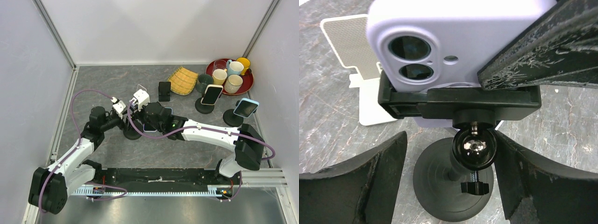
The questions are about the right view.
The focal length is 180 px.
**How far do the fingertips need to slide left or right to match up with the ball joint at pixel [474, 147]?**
1.5 centimeters right, more or less.

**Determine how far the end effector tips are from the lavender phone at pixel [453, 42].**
The gap is 9.3 centimeters.

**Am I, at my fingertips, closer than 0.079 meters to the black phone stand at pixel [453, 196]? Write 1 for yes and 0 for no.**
0

